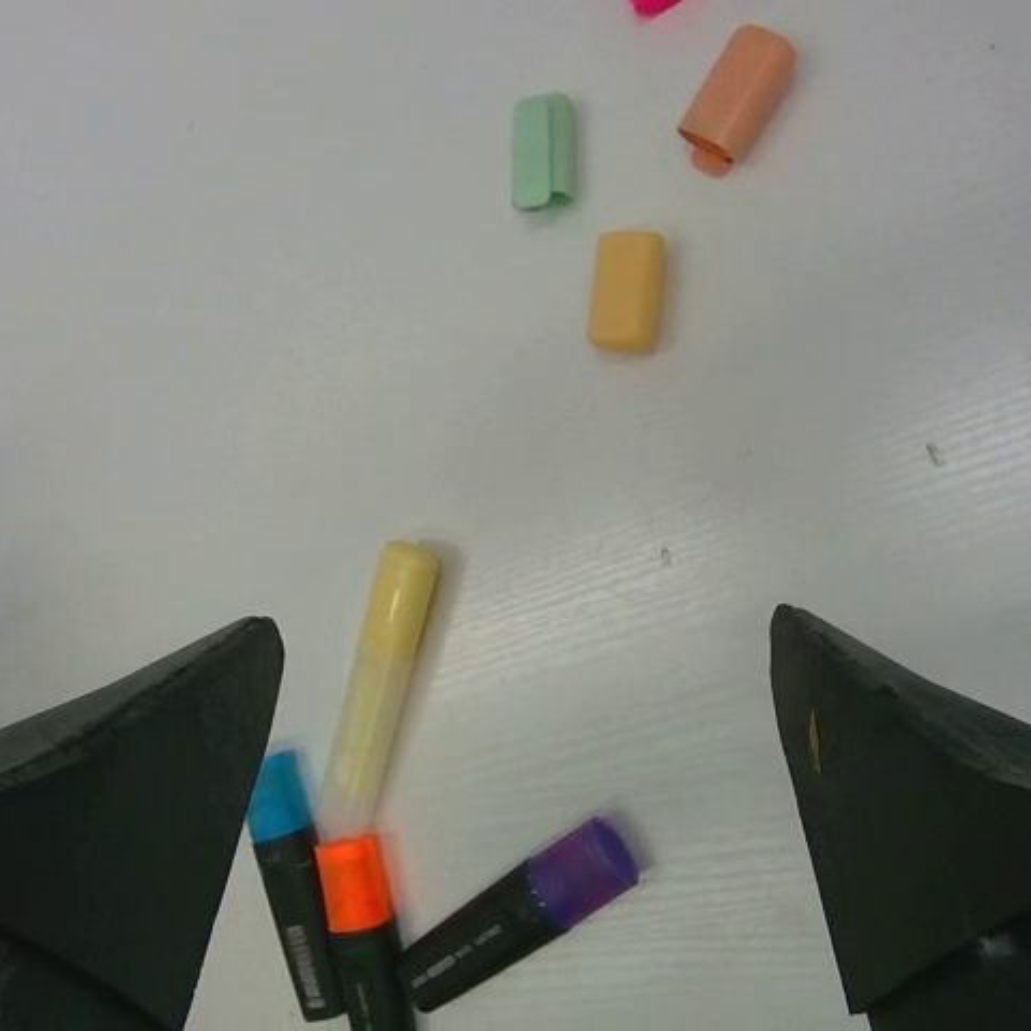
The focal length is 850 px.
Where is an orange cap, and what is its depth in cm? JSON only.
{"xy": [359, 903], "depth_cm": 32.2}
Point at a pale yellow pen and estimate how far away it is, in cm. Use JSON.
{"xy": [407, 574], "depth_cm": 31.7}
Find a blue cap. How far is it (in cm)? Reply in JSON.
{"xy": [278, 810], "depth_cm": 34.1}
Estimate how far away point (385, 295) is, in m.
0.349
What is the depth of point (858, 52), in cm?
27.8
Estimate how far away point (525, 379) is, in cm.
32.1
